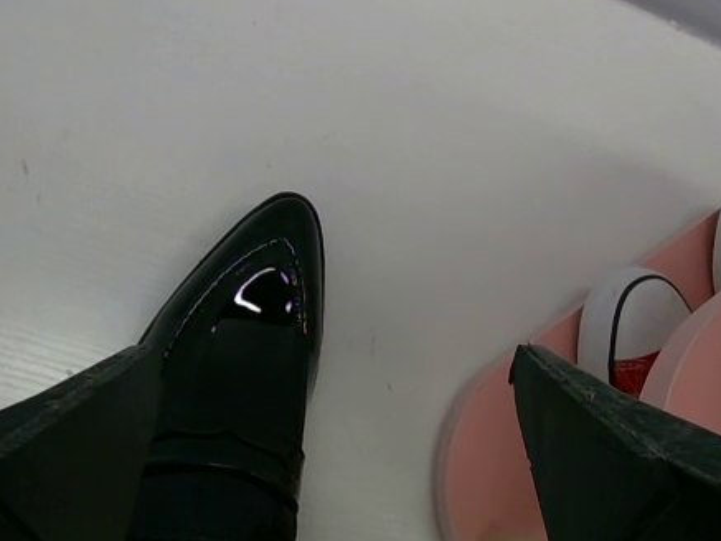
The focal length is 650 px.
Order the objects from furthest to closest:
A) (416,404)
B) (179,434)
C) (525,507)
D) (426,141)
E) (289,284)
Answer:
(426,141) → (416,404) → (525,507) → (289,284) → (179,434)

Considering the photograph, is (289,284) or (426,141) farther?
(426,141)

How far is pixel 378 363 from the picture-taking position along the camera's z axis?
1.277ft

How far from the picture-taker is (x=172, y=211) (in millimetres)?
373

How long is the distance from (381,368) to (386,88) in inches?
7.43

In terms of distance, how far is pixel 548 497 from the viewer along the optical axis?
12.5 centimetres

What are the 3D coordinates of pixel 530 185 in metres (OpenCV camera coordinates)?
(0.120, -0.060, 0.456)

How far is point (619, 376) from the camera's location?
1.329 ft

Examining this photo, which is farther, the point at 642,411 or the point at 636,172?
the point at 636,172

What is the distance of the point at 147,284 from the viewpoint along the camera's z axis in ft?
1.176

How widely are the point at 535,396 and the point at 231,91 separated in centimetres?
32.2

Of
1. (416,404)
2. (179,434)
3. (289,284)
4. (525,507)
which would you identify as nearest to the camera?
(179,434)

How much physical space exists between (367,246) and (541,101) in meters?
0.184

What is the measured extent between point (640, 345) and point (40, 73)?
40.0 centimetres

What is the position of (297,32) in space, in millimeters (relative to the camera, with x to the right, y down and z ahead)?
(-41, -157, 428)

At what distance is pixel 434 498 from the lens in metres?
0.380

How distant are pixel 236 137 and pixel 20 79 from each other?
12.4cm

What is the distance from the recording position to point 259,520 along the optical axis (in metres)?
0.263

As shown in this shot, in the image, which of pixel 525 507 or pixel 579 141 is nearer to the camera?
pixel 525 507

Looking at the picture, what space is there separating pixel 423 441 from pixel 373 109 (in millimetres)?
216

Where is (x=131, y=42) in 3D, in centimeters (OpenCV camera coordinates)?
(-13.8, -13.7, 39.0)

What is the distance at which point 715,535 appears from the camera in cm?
6.6

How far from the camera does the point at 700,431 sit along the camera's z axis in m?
0.089
